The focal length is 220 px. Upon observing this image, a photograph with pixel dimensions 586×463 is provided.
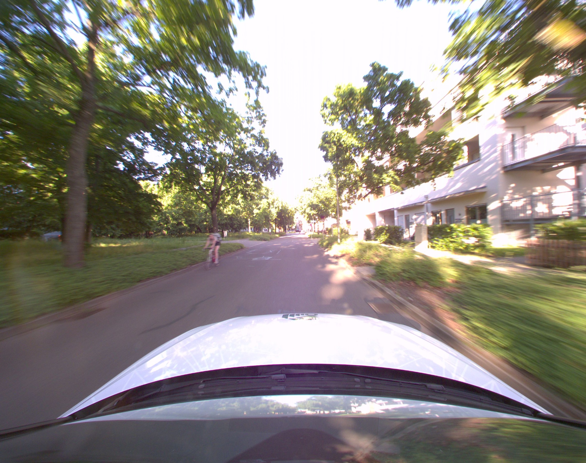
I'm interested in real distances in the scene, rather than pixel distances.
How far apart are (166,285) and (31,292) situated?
2809 millimetres

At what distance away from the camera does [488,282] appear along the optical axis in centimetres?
403

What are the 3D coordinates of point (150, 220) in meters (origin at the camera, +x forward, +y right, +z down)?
(17.09, -11.47, -0.70)

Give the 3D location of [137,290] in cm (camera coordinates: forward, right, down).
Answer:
(657, -479, 178)

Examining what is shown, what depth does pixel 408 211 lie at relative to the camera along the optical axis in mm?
22572

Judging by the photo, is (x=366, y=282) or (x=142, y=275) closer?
(x=366, y=282)

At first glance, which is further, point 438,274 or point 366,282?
point 366,282

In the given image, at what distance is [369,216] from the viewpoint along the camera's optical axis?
1504 inches

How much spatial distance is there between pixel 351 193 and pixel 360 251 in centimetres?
698

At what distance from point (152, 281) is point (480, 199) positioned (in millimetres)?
17614

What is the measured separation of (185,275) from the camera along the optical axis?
28.7 ft

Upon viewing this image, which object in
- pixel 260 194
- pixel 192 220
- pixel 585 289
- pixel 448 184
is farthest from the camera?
pixel 260 194

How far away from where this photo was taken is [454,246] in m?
11.0

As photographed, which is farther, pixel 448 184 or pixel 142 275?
pixel 448 184

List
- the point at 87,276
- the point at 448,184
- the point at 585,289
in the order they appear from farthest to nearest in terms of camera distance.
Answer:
the point at 448,184
the point at 87,276
the point at 585,289

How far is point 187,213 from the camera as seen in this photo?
38.3m

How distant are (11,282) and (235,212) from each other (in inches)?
1219

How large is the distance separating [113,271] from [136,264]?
3.34 feet

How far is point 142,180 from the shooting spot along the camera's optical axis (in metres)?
16.5

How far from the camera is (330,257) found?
12295 millimetres

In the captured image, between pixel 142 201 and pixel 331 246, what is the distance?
45.6ft

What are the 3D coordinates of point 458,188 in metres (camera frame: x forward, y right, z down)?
(15.31, 11.24, -2.90)

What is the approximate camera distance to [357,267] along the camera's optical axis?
345 inches
